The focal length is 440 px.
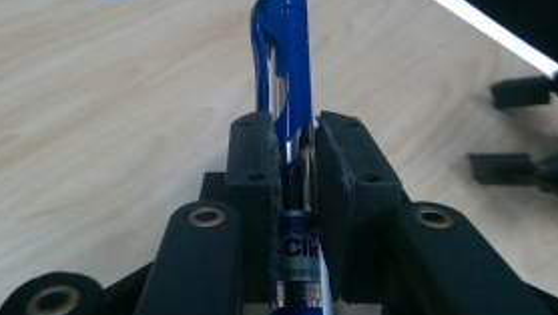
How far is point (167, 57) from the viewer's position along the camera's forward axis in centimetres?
33.4

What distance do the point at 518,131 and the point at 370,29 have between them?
0.150 meters

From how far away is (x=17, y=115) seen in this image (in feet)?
0.922

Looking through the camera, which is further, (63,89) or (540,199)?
(540,199)

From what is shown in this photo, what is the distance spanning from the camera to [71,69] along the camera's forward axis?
0.310 m

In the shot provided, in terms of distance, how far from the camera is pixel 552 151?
356mm

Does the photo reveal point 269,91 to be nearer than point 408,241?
No

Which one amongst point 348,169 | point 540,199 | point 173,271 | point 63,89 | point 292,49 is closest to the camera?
point 173,271

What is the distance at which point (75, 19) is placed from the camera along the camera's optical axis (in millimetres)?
338

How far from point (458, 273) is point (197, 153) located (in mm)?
243

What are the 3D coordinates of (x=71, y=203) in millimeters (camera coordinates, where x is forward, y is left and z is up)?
(256, 125, -28)

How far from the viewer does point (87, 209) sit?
256mm

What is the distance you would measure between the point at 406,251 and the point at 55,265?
0.223 m

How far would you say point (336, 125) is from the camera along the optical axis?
0.100 meters

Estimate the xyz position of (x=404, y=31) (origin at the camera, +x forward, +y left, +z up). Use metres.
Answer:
(0.405, -0.116, 0.117)

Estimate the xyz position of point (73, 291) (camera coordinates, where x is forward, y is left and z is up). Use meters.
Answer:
(0.059, 0.028, -0.019)

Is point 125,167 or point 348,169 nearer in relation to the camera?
point 348,169

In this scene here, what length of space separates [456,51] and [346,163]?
0.365 m

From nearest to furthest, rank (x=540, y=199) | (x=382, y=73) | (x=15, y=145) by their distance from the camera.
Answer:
(x=15, y=145) → (x=540, y=199) → (x=382, y=73)

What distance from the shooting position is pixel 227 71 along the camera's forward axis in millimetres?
337

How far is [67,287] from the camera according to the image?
6.0 cm

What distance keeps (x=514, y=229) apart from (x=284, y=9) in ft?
0.832

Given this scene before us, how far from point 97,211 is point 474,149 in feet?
0.897
